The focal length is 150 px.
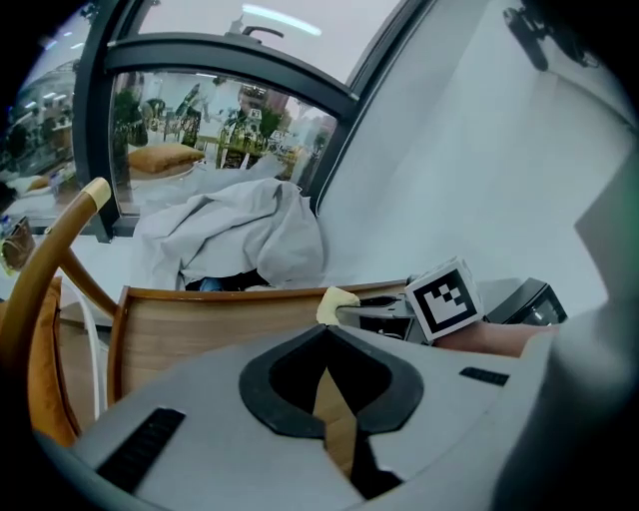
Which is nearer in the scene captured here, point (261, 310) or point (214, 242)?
point (261, 310)

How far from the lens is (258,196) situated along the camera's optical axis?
0.452 m

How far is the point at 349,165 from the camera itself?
47.8cm

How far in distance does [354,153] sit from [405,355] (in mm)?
563

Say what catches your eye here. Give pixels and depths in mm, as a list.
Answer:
- cloth (337, 303): 239 mm

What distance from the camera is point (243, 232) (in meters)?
0.393

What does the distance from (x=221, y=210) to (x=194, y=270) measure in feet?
0.670

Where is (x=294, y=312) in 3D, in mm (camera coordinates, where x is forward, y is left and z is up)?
(222, 44, -93)

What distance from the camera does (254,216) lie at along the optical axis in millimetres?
432

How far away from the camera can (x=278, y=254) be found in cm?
38.3

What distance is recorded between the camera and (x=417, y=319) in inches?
5.34

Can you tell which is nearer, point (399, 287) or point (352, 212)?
point (399, 287)

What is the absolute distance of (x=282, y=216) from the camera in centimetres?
41.5

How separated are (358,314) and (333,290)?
6.4 cm

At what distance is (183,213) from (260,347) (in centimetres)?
57.9

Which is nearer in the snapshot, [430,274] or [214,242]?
[430,274]

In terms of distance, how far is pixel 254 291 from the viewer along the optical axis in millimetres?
203

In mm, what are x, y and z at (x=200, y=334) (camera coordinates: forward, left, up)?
(141, 149, -100)
